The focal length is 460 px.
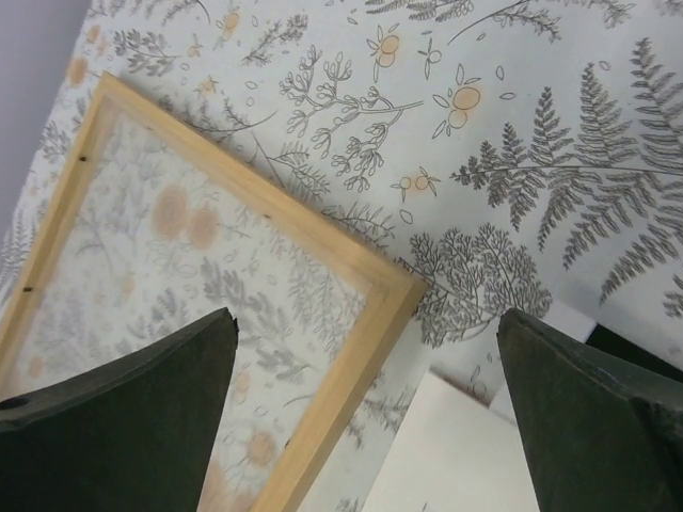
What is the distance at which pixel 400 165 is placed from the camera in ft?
0.745

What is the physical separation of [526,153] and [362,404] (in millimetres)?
137

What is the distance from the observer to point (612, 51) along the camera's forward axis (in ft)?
0.582

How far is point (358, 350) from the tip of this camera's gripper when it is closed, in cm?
6.7

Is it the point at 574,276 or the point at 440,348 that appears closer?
the point at 574,276

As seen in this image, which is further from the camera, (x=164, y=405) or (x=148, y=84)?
(x=148, y=84)

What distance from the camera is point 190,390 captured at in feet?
0.371

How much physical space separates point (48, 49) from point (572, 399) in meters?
0.585

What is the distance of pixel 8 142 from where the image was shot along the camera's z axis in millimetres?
503

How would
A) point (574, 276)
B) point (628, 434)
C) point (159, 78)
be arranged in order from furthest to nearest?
point (159, 78), point (574, 276), point (628, 434)

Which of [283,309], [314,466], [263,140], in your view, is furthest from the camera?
[263,140]

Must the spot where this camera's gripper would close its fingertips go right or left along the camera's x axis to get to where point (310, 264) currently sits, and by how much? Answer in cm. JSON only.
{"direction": "left", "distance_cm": 2.5}

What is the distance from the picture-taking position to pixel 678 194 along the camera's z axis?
0.517ft

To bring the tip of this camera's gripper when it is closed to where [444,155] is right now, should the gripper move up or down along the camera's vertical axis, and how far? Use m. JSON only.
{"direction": "up", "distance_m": 0.067}

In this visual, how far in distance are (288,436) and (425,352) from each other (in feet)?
0.301

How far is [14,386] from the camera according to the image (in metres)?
0.433

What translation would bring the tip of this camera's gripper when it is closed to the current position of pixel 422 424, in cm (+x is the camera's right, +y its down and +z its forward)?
(2.8, 5.4, 5.2)

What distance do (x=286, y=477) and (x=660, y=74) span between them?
23.9 cm

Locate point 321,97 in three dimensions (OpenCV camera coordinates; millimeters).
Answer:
(-11, -90, 264)

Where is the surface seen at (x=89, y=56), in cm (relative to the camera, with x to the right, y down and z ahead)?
(-23.3, -18.5, 44.0)

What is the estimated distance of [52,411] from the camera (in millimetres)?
71

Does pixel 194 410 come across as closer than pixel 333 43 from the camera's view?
Yes

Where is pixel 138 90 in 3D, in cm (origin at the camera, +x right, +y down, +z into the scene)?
(-16.3, -13.3, 38.0)

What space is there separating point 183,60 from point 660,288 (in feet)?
1.115

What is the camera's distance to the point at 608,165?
6.78 inches

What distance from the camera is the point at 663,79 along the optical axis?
0.165m

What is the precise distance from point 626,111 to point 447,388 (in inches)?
5.21
